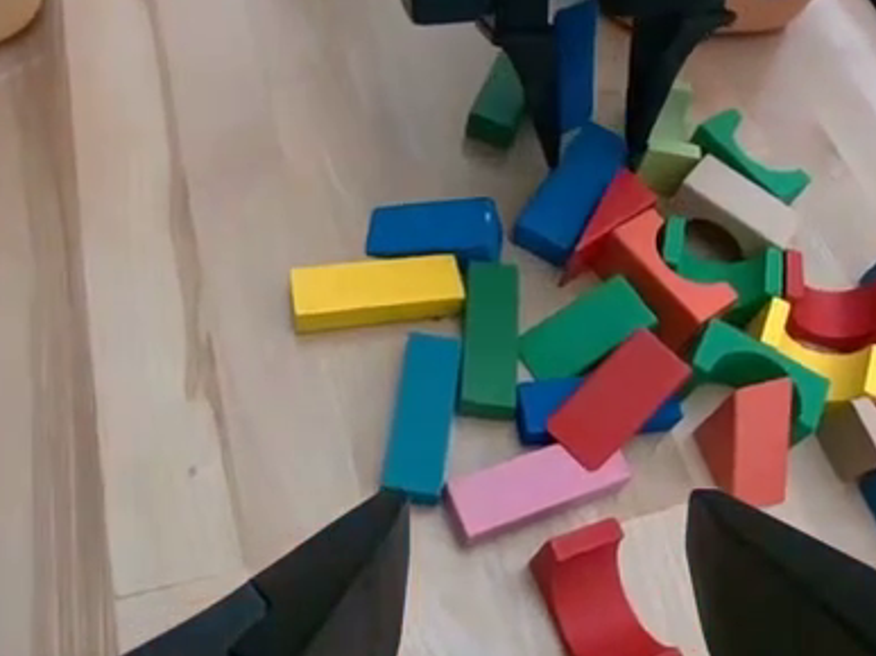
From the camera's view, the red block at pixel [639, 376] is on which side of the blue bar block at pixel [417, 446]: left or right?
[a] left
[b] right
Answer: b
Which side of the red block at pixel [639, 376] is the midpoint between the blue bar block at pixel [417, 446] and the red block at pixel [639, 376], left or right?
[a] left
[b] right
Answer: a
Rejecting the object shown higher in the frame, which of the pink bar or the red block at pixel [639, 376] would be chosen?
[a] the pink bar
[b] the red block
Answer: a
After turning the picture upside down, would the red block at pixel [639, 376] end up nearer the bottom edge than the pink bar?
[a] yes
[b] no
Answer: a
